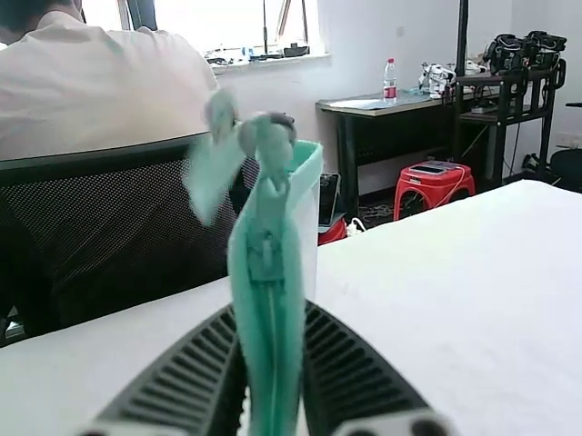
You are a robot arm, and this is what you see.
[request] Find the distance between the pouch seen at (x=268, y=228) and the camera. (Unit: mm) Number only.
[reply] 101
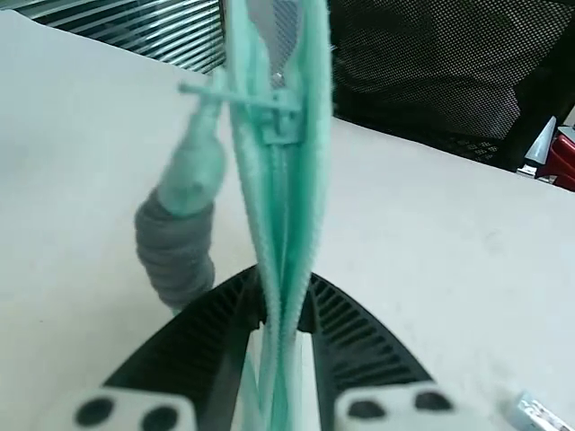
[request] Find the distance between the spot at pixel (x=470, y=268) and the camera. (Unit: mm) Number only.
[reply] 337
